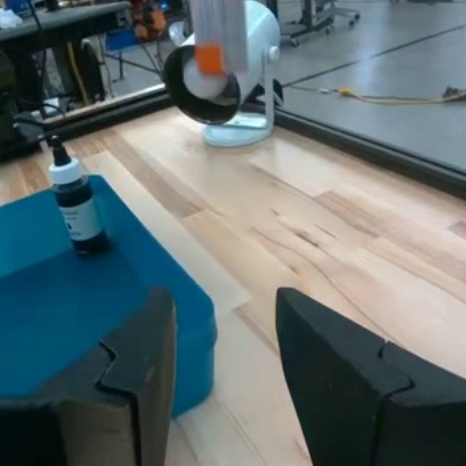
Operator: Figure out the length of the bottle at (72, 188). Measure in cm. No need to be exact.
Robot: About 12 centimetres.
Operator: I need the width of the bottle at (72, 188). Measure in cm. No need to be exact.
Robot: About 3 centimetres.
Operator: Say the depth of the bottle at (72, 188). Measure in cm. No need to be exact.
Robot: About 39 centimetres.
